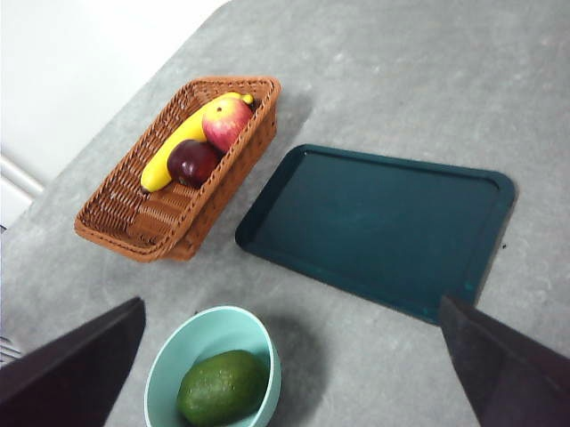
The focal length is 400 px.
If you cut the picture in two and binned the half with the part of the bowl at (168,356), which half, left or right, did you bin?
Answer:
left
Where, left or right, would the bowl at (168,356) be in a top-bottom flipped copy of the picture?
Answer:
left
